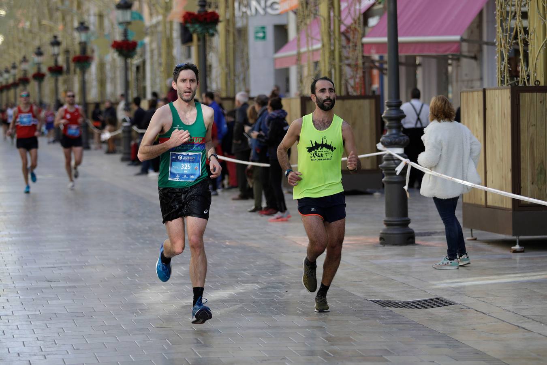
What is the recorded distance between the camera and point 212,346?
21.7ft

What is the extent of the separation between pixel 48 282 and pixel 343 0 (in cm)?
1447

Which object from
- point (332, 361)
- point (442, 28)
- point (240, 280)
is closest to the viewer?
point (332, 361)

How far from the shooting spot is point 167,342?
6.78m

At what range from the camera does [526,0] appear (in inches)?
456

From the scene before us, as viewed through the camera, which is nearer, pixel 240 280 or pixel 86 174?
pixel 240 280

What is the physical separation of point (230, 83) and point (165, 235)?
15.6 metres

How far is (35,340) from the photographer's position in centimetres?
686

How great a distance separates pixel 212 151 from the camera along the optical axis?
25.0 ft

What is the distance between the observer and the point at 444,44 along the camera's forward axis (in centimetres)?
1856

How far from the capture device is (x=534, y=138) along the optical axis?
10.8m

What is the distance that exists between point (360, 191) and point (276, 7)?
18.3 meters

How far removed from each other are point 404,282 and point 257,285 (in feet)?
4.57

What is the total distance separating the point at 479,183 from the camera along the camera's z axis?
1116 centimetres

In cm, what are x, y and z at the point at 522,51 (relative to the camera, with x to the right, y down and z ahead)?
(302, -158, 1184)

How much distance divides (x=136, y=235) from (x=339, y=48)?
8.14m

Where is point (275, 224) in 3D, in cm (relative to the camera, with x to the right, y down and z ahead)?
(3, 61, 1430)

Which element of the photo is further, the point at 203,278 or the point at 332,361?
the point at 203,278

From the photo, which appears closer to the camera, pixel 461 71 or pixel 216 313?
pixel 216 313

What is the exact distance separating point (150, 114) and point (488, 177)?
12769 millimetres

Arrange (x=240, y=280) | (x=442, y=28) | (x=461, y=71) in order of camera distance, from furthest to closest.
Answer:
(x=461, y=71) → (x=442, y=28) → (x=240, y=280)

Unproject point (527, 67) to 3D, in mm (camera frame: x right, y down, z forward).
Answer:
(3177, -1435, 12219)

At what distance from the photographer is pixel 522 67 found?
38.0 feet
